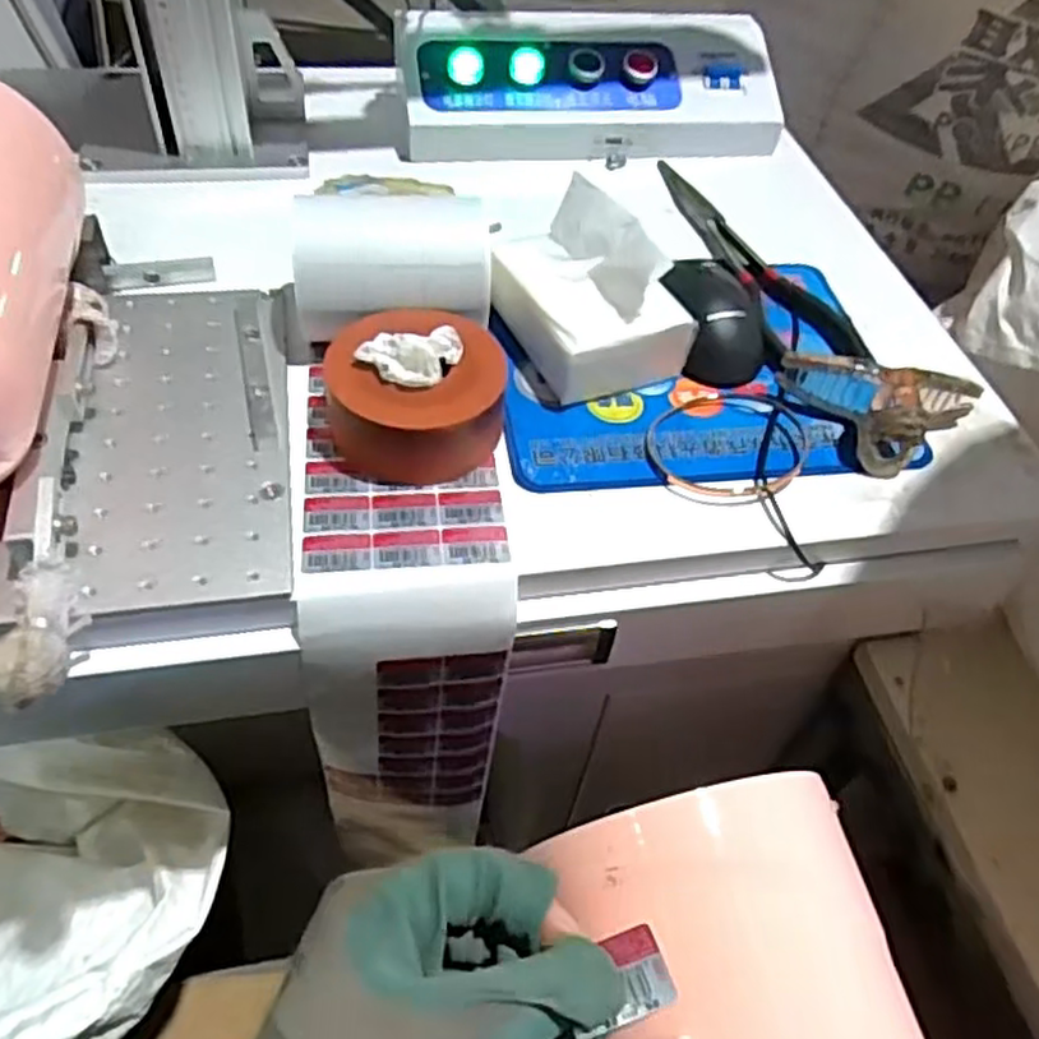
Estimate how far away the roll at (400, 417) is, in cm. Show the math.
Edge pixels: (323, 378), (507, 378)
Physical size parallel to the image plane ≈ 10.1 cm
Apparent size = 507 − 323 = 184 px
Focal length ≈ 870 px
Distance = focal length × physical size / apparent size = 870 × 10.1 / 184 = 47.8 cm
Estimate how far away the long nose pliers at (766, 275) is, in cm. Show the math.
Edge pixels: (666, 185), (875, 362)
Physical size parallel to the image plane ≈ 19.8 cm
Apparent size = √((875 − 666)² + (362 − 185)²) = 274 px
Distance = focal length × physical size / apparent size = 870 × 19.8 / 274 = 62.9 cm
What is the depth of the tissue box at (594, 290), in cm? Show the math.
Edge pixels: (561, 200), (678, 375)
Physical size parallel to the image plane ≈ 12.8 cm
Apparent size = √((678 − 561)² + (375 − 200)²) = 211 px
Distance = focal length × physical size / apparent size = 870 × 12.8 / 211 = 52.8 cm
